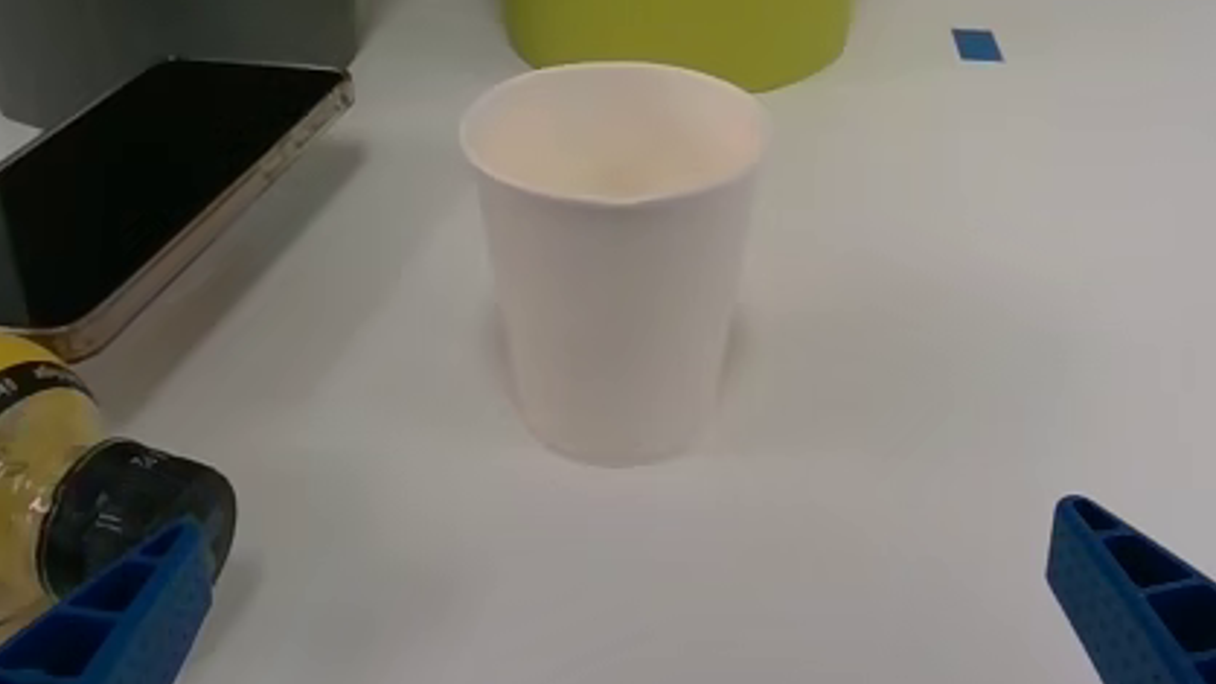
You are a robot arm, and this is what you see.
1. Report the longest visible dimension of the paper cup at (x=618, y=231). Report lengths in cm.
9.8cm
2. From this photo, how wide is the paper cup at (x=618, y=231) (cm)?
5.9cm
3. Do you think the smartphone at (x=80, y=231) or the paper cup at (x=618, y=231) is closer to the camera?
the paper cup
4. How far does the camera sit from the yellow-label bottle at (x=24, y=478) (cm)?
21.7cm
